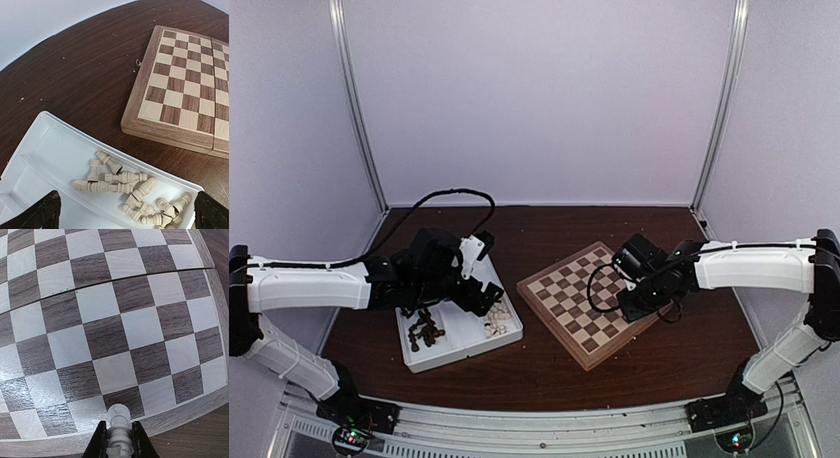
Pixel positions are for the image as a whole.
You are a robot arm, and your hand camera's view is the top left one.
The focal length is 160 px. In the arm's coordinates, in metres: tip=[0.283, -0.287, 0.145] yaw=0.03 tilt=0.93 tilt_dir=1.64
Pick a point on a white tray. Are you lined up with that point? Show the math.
White tray: at (55, 157)
Spot straight below the gripper: (132, 201)
Offset right in the image ≈ -0.124 m
Offset up in the image ≈ 0.062 m
Image right, in the arm's axes = (cos(yaw), sin(yaw)) = (cos(0.03), sin(0.03)) = (1.000, 0.030)
Image up, in the arm's axes = (-sin(yaw), cos(yaw)) = (-0.030, 1.000)
Move = offset right * image right + offset up * image up = -0.124 * (1.000, 0.030) + 0.062 * (-0.030, 1.000) = (-0.126, 0.058) m
Goal = tip + move = (0.283, -0.287) + (-0.126, 0.058) = (0.157, -0.229) m
Distance to move = sqrt((-0.126)^2 + 0.058^2) = 0.139 m
Lined up (within 0.02 m)? 0.139 >= 0.02, so no
